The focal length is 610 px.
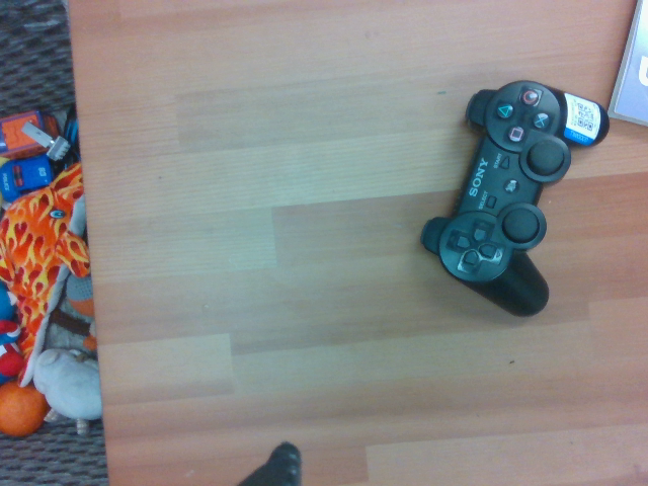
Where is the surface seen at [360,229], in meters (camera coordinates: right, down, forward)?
(0.026, -0.005, 0.440)

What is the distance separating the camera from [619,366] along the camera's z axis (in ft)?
1.419

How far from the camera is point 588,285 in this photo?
43.4 cm

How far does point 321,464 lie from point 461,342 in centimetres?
13.1

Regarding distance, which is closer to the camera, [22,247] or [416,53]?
[416,53]

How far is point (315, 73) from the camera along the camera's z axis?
442mm

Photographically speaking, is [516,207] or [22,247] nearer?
[516,207]

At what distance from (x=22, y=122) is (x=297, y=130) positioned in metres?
0.591

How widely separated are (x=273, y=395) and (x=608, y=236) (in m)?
0.260

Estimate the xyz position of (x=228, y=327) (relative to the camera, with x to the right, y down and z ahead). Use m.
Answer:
(-0.070, 0.066, 0.441)

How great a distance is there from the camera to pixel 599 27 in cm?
43.4

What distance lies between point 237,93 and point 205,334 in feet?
0.575

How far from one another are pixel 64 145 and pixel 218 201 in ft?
1.694

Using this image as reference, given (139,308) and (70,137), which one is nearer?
(139,308)

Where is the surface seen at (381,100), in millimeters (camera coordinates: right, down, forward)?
(40, -97, 440)

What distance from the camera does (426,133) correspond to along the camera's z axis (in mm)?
439

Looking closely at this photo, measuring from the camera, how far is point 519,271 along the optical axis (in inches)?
15.57

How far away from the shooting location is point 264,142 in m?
0.443

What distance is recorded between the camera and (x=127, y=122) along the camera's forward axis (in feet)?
1.466

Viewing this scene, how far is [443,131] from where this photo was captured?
43.8 centimetres

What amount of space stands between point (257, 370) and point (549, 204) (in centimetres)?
23.8
